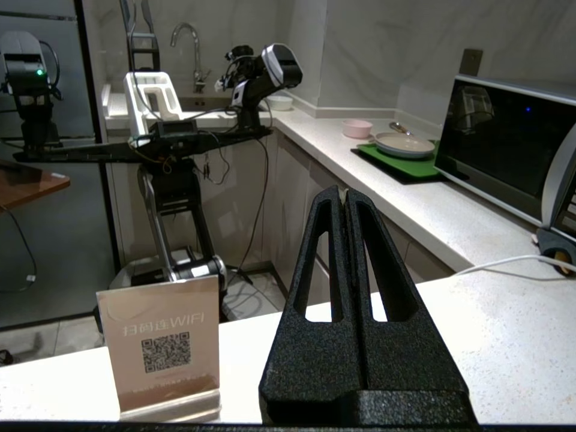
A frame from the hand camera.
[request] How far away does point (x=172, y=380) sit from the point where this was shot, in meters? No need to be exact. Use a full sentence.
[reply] Looking through the camera, point (x=172, y=380) is about 0.40 meters away.
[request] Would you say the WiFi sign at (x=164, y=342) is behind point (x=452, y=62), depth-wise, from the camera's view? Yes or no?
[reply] No.
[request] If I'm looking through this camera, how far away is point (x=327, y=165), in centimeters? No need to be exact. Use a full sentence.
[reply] The camera is separated from point (x=327, y=165) by 124 centimeters.
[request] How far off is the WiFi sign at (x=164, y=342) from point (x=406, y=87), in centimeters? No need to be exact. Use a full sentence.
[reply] Measured point to point, point (x=406, y=87) and the WiFi sign at (x=164, y=342) are 163 centimeters apart.
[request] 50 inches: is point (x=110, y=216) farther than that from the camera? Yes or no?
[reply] Yes.
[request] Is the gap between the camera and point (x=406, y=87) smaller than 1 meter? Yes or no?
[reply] No.
